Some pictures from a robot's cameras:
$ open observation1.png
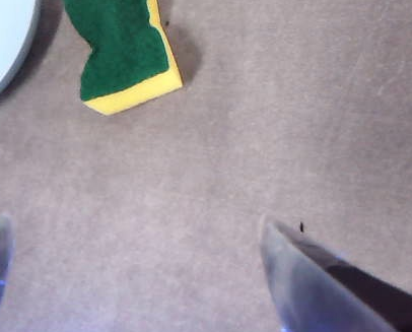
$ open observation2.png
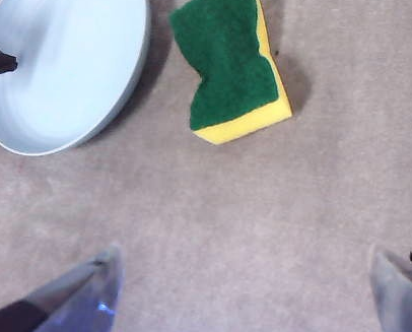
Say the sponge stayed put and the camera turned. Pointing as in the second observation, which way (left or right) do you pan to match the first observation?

Right

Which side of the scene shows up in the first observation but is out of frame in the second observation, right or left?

Right

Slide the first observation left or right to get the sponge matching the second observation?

Right

